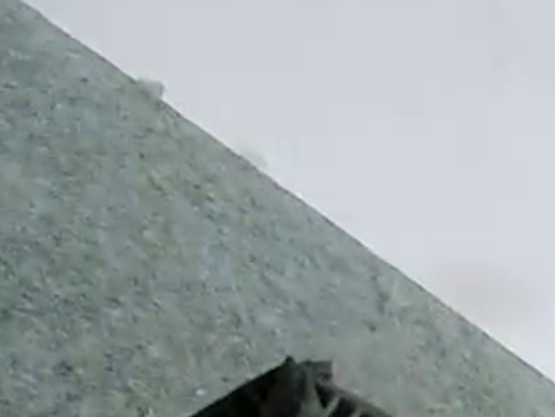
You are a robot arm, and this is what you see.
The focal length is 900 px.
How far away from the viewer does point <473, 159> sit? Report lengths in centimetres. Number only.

46.0

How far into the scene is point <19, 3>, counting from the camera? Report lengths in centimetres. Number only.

43.7

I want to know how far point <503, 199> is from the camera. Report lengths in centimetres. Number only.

46.9

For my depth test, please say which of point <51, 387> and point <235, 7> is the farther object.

point <235, 7>

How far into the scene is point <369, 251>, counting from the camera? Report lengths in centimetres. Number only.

48.7

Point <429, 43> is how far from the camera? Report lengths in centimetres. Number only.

43.5

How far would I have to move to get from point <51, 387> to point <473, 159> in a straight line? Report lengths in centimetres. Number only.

26.3

